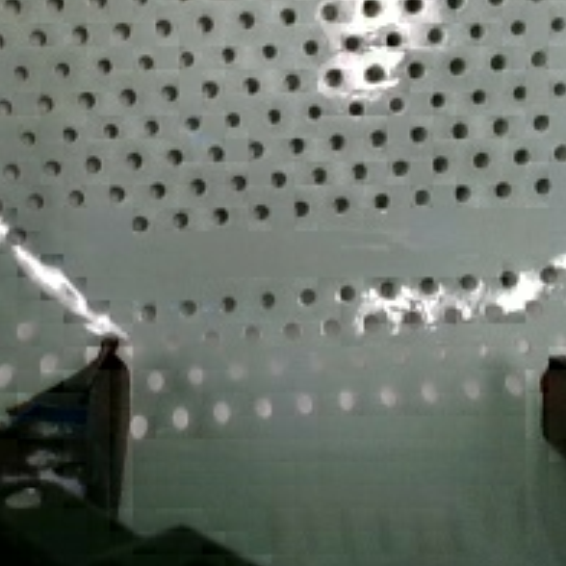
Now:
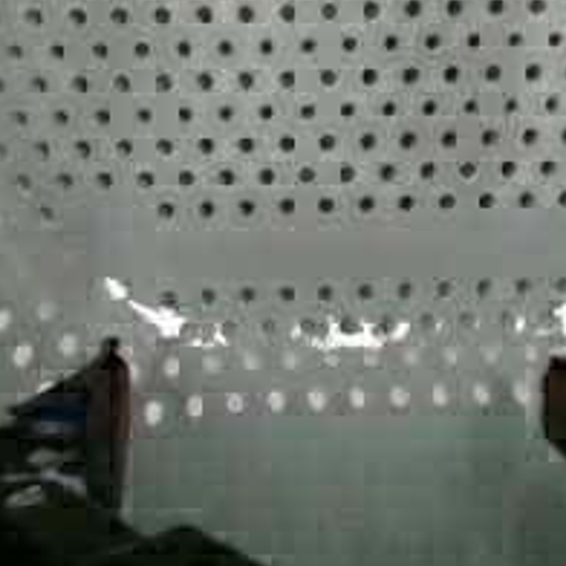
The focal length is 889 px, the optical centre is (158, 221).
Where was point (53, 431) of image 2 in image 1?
on the gripper
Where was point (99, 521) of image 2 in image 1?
on the gripper
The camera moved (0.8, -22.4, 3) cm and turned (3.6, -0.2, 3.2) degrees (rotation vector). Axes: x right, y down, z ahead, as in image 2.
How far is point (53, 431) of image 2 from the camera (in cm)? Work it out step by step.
Same point in image 1: it moves with the camera, so can't triangulate
Depth by eye ≈ 12.3 cm
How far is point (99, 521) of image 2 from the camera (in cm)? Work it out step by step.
Same point in image 1: it moves with the camera, so can't triangulate
Depth by eye ≈ 9.8 cm
